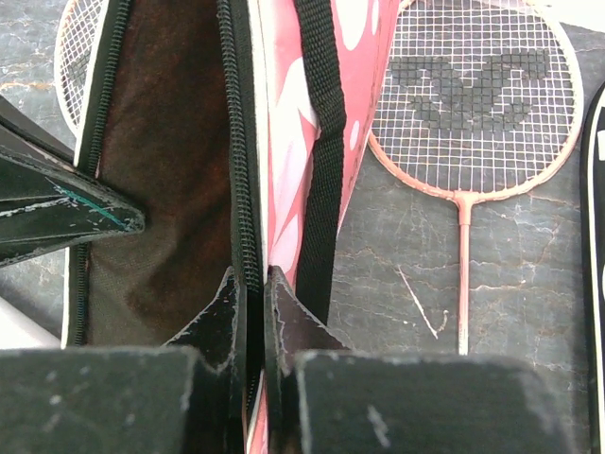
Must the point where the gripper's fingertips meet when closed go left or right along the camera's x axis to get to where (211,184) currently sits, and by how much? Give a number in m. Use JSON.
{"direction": "left", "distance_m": 0.027}

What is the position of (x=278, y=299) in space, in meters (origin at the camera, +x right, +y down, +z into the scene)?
(-0.007, 0.019, 0.108)

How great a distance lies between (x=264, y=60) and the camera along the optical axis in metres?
0.120

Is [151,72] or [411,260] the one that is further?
[411,260]

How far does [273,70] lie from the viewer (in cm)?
12.6

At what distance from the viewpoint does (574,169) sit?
1.259 feet

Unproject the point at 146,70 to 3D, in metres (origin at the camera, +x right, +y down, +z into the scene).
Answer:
(-0.066, -0.066, 0.165)

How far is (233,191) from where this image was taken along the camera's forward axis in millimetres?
120

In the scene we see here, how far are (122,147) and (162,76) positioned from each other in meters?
0.036

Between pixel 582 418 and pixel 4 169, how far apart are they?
413 mm

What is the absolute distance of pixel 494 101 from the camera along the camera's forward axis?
40.5cm

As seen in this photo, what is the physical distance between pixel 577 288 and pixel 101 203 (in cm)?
36.9

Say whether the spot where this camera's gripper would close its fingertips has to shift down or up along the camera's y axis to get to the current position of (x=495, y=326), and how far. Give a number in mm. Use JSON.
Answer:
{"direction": "down", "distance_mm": 66}

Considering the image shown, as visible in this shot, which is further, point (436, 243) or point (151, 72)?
point (436, 243)

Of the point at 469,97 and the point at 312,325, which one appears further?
the point at 469,97

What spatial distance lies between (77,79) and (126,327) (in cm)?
38.5

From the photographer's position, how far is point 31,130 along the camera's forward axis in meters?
0.159

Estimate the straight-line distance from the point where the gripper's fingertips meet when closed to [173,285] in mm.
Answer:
72

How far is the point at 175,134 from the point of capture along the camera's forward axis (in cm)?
18.1

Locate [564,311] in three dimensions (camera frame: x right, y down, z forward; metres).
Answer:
(0.213, 0.069, 0.353)

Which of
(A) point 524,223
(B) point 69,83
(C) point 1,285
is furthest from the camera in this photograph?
(B) point 69,83

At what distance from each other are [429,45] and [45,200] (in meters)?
0.396

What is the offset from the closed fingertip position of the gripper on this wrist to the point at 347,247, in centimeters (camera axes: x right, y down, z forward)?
(5.7, 0.2, 23.5)

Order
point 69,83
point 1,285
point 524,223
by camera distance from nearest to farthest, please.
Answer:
point 524,223 → point 1,285 → point 69,83

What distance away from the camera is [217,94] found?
0.587 ft

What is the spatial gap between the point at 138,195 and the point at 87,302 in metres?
0.063

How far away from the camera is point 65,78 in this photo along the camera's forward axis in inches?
18.23
